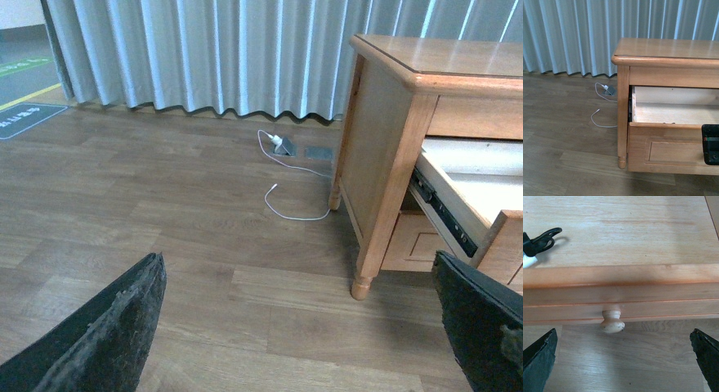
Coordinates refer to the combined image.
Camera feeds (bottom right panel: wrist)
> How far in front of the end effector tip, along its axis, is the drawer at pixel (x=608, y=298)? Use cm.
3.2 cm
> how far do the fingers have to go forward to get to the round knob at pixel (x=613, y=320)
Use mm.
47 mm
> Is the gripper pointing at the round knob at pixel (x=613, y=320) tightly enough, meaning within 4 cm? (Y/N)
Y
